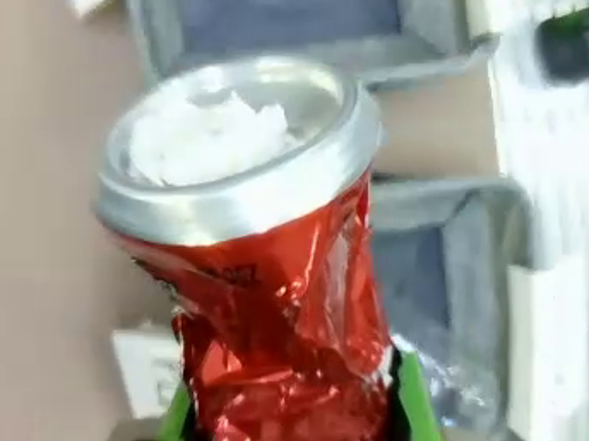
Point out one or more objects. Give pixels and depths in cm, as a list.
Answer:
- crumpled red can (281, 409): 12.0 cm

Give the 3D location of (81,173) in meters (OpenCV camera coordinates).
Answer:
(-0.154, -0.035, 0.428)

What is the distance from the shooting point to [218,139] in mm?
111

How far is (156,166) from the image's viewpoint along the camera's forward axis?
0.11 meters

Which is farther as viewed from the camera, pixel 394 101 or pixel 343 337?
pixel 394 101

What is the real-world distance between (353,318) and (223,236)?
0.04 metres

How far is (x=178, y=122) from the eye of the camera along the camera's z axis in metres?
0.12

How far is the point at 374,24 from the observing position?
0.43m

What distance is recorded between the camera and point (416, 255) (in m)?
0.42

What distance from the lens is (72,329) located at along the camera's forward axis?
0.43 metres

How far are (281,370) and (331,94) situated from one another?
0.176 ft

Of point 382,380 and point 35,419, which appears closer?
point 382,380

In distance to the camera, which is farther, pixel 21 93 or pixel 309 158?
pixel 21 93

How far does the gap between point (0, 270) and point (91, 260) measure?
0.228 ft

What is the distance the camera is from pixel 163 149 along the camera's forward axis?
0.364ft

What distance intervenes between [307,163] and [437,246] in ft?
1.13

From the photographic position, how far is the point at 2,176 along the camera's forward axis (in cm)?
41.5

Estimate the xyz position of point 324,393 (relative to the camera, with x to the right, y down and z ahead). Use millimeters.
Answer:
(6, 35, 120)
